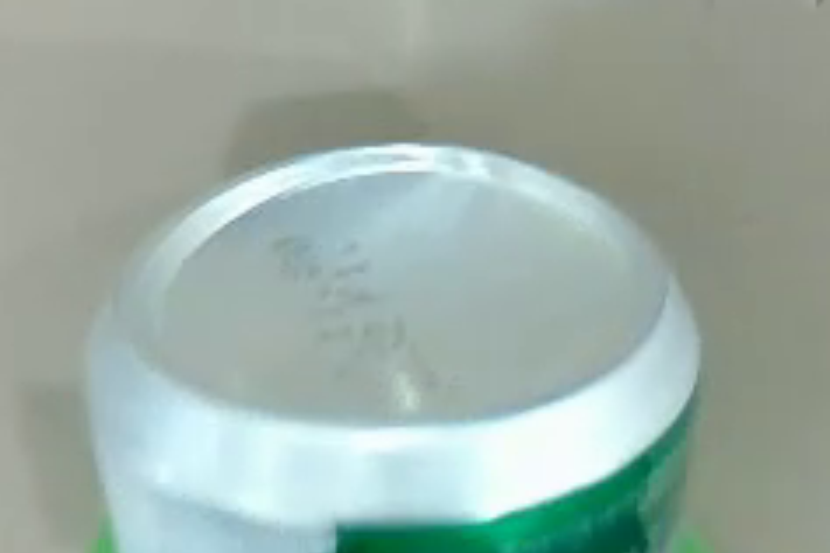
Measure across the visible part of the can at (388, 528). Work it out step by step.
Actual span ~ 4.6 cm
Edges: (113, 528), (674, 528)
Span in the image = 674 - 113 = 561 px
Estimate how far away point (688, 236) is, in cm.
13.7
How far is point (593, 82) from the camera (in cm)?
13.3
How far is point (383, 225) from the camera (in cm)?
11.1
